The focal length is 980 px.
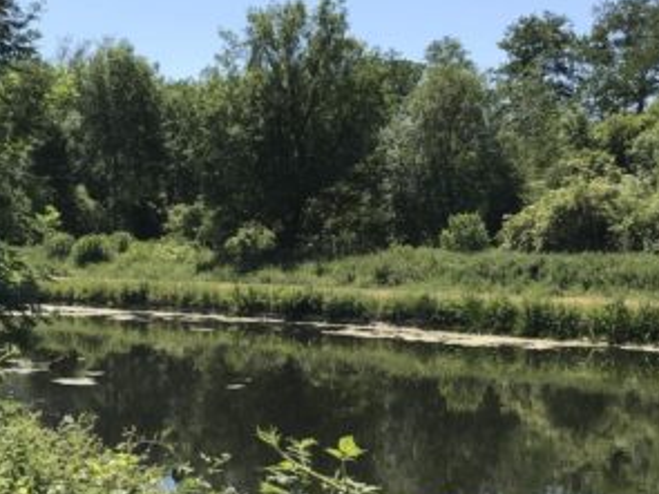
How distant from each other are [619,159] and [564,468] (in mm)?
43074

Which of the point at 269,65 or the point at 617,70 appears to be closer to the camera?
the point at 269,65

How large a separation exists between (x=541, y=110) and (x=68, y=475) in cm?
6371

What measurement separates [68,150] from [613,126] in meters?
35.0

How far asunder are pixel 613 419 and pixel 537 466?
193 inches

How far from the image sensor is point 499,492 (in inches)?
562

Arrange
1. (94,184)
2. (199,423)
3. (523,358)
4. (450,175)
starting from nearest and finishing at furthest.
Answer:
(199,423)
(523,358)
(450,175)
(94,184)

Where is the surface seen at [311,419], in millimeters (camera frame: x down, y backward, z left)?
(3397, -19247, 357)

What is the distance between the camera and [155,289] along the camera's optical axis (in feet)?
148

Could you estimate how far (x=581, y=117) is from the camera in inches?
2437

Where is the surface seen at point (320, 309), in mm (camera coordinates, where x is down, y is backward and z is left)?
(2590, -40434, 394)

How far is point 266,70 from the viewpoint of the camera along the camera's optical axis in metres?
53.4

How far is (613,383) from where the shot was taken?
991 inches

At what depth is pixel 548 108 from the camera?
6764 centimetres

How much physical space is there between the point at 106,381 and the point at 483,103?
116 ft

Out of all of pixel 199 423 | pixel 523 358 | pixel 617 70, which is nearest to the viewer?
pixel 199 423

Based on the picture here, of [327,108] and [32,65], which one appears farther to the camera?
[327,108]

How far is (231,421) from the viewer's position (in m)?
18.8

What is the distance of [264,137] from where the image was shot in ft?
175

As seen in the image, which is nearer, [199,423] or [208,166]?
[199,423]

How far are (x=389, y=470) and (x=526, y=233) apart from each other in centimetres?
3268

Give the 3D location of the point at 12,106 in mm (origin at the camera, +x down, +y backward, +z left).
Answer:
(-2671, -18230, 6000)

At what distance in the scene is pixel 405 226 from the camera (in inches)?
2128
